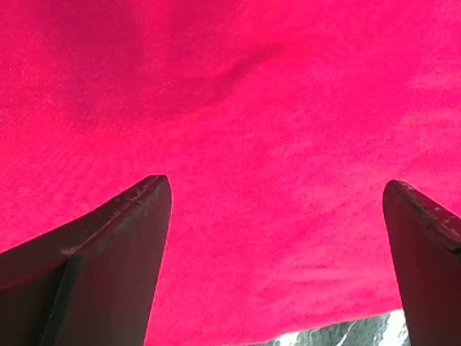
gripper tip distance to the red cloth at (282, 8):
0.065 meters.
